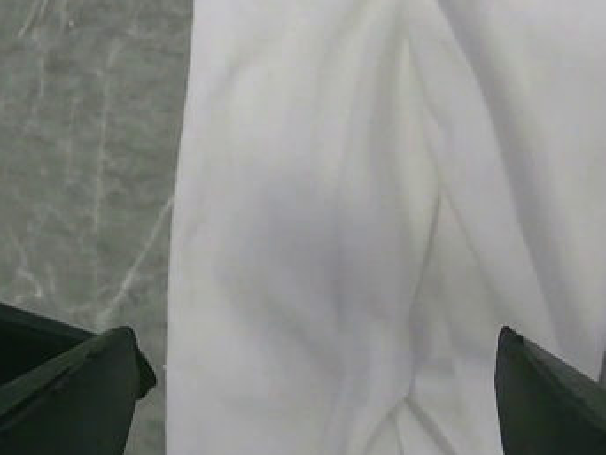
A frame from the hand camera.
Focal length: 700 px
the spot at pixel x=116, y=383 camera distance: 13cm
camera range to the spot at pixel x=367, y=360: 30cm
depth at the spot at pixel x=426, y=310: 28cm
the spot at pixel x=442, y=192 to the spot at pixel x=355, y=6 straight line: 8cm
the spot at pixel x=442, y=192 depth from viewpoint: 28cm
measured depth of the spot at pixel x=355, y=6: 29cm
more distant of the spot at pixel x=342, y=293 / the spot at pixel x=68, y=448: the spot at pixel x=342, y=293
